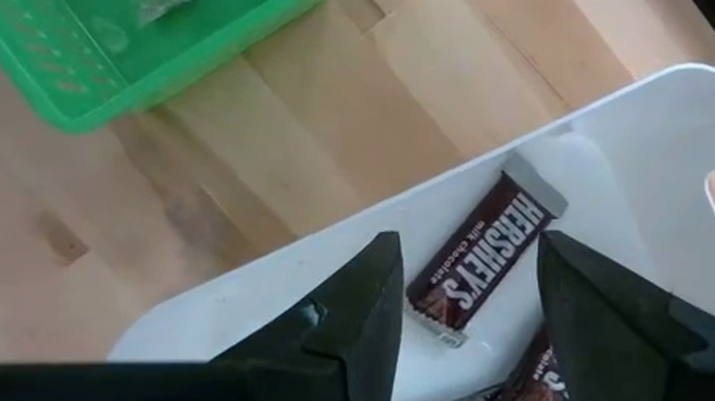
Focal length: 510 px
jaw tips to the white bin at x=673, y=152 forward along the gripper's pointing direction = 3.2 inches
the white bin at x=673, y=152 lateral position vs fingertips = right by 3.0 inches
